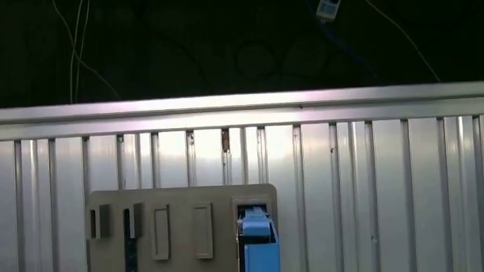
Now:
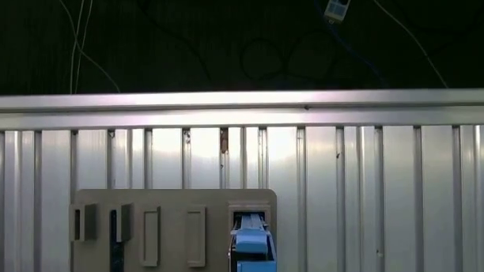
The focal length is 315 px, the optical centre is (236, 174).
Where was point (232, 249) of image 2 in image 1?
[240, 234]
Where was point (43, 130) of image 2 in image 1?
[56, 138]
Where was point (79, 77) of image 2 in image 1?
[79, 86]
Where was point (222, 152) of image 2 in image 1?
[224, 151]
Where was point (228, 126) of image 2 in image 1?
[229, 127]
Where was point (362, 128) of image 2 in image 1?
[353, 123]
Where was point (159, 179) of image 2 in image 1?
[166, 179]
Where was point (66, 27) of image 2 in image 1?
[64, 37]
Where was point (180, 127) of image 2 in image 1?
[184, 130]
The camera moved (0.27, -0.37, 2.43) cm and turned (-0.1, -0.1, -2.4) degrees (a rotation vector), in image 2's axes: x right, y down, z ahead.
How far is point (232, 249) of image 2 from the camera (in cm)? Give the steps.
In image 1: (240, 234)
Lens distortion: small
Corrected for the turn = (240, 234) rotated by (0.1, 0.1, 2.4) degrees = (238, 234)
Parallax in y = 234 - 249 = -15 px
Pixels from centre = 234 - 174 = 60 px
Depth = (focal length · move down - pixels from centre · move ahead) / parallax = (315 · (-0.37) - 60 · 2.43) / (-15) = (-116.55 - 145.8) / (-15) = -262.35 / (-15) = 17.5 cm
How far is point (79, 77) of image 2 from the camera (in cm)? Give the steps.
In image 1: (79, 86)
Lens distortion: small
Corrected for the turn = (79, 86) rotated by (0.1, 0.1, 2.4) degrees = (83, 79)
Parallax in x = 83 - 79 = 4 px, too small to triangulate
Estimated depth ≈ 119.0 cm
